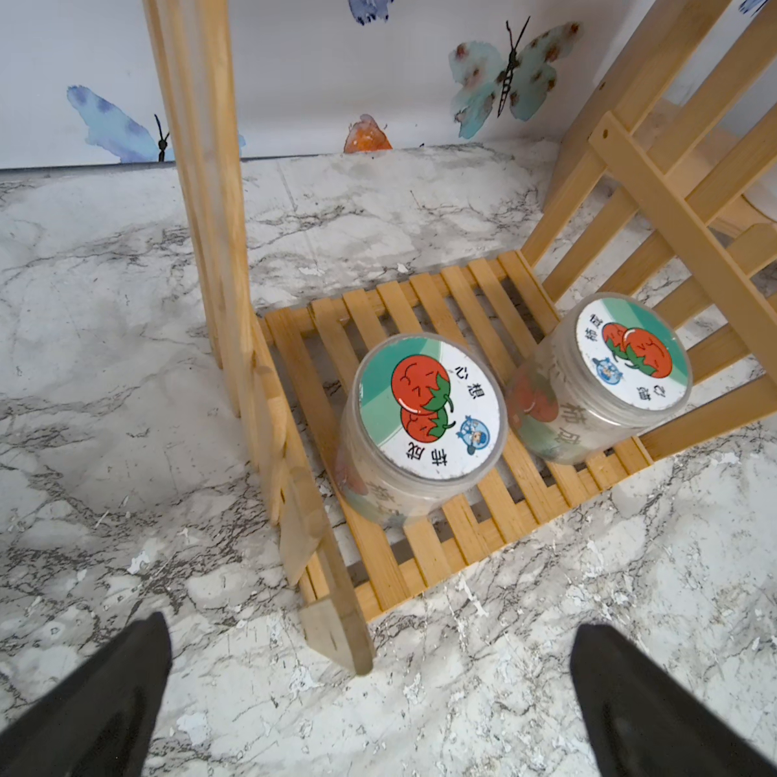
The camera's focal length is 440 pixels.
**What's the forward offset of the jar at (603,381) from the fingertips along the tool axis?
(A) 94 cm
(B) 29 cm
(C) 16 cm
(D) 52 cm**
(C) 16 cm

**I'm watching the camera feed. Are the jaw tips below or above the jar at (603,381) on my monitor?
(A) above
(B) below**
(B) below

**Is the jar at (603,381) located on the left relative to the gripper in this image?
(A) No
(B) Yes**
(A) No

